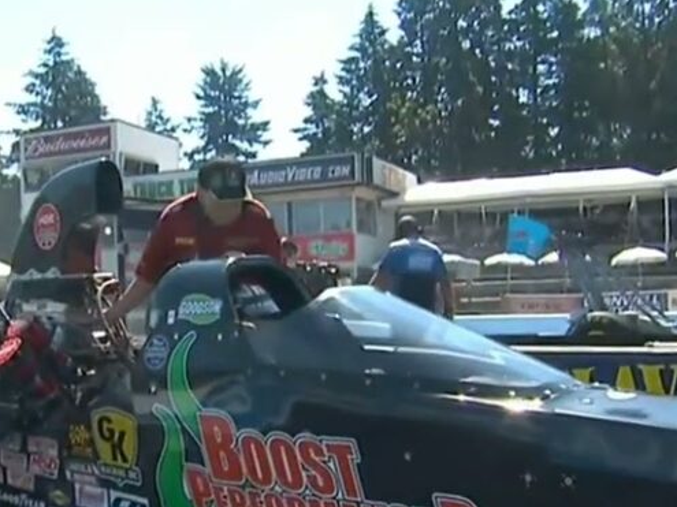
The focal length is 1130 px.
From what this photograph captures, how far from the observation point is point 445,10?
6796 centimetres

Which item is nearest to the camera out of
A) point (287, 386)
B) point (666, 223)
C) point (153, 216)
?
point (287, 386)

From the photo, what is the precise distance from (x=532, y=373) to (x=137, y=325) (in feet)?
7.36

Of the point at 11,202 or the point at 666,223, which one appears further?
the point at 11,202

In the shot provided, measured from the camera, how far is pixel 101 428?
506 centimetres

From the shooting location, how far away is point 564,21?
217ft

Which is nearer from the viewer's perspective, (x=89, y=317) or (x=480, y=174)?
(x=89, y=317)

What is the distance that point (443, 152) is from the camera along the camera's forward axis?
6378 centimetres

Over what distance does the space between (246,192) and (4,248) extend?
7127cm

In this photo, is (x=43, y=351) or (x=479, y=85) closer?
(x=43, y=351)

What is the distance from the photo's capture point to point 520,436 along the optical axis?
12.1 ft

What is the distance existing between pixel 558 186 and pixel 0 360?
35.0 metres

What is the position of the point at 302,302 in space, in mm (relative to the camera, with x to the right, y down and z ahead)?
(-146, 200, 4584)

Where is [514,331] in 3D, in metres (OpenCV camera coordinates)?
(1.74, 0.79, 11.52)

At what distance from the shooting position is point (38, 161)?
4715 centimetres

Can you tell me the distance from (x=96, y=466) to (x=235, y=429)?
99 cm

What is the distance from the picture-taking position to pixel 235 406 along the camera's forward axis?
14.7 ft

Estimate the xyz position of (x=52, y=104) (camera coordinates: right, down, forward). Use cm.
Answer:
(-1972, -1033, 7700)

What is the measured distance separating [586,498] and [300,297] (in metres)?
1.54

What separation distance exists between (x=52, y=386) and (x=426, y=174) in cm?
5860

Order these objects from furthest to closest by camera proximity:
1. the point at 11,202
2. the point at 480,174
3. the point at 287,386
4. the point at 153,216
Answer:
1. the point at 11,202
2. the point at 480,174
3. the point at 153,216
4. the point at 287,386

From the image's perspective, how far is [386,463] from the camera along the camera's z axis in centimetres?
396

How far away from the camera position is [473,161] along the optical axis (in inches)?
2490
